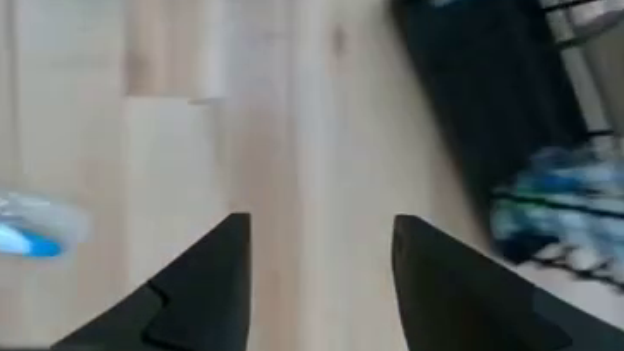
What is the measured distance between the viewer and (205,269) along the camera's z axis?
3.15 inches

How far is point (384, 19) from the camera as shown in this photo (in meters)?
0.28

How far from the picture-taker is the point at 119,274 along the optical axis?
9.53 inches

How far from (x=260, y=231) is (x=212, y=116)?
0.06 meters

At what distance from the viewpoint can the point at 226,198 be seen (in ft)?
0.84

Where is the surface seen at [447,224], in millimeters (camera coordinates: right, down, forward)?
(71, 25, 303)

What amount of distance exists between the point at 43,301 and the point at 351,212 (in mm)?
146

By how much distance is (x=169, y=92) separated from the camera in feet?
0.80

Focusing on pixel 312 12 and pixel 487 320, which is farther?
pixel 312 12

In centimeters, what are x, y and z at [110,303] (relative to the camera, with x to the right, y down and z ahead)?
(-8.8, 5.6, 24.2)

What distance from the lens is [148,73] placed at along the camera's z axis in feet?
0.78

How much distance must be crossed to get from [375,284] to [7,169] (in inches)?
7.12

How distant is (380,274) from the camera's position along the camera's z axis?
0.29m

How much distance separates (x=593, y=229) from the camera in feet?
0.83

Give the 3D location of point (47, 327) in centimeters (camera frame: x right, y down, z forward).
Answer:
(-11.3, 6.5, 23.3)

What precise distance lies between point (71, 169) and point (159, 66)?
5.8 centimetres

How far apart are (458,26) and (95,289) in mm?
211

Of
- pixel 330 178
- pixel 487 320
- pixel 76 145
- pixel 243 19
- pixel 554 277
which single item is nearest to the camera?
pixel 487 320

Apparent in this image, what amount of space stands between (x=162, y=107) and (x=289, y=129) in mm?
61

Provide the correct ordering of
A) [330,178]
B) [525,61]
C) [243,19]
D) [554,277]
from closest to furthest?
[243,19] < [330,178] < [525,61] < [554,277]

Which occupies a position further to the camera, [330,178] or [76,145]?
[330,178]

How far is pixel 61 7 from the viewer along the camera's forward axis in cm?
22.3

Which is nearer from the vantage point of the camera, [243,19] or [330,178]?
[243,19]
